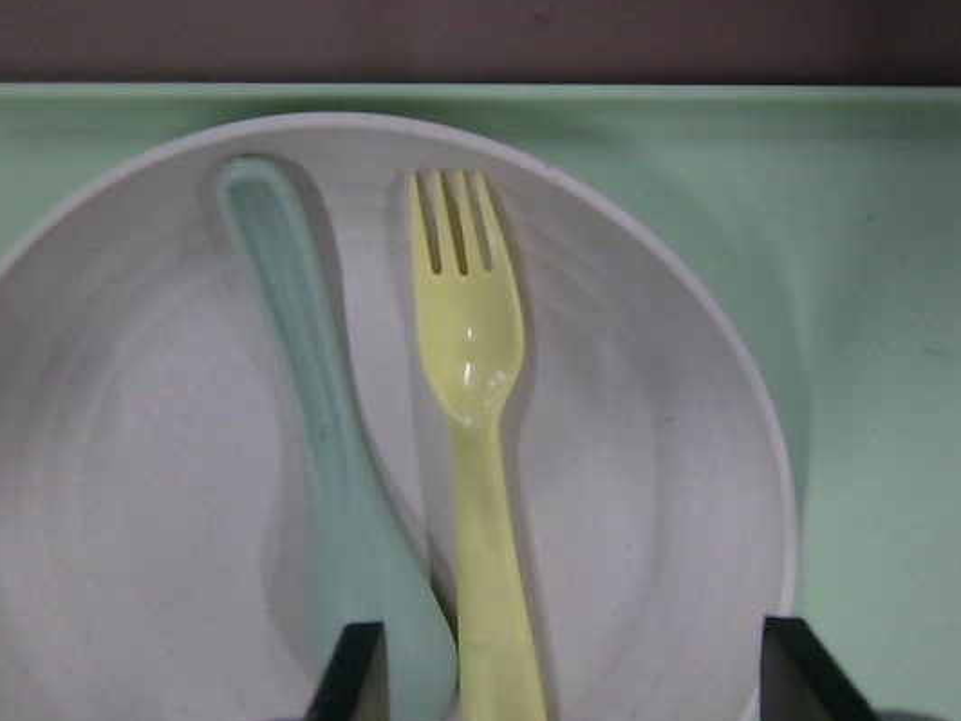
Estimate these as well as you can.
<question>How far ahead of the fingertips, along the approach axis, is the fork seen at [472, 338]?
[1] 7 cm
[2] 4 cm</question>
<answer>[2]</answer>
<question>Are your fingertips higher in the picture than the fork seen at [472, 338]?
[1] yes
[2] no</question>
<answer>[2]</answer>
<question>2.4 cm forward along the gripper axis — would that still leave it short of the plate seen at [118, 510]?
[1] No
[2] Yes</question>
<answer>[2]</answer>
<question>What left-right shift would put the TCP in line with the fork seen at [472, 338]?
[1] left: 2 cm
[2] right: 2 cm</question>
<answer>[1]</answer>
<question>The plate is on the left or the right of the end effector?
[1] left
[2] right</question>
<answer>[1]</answer>
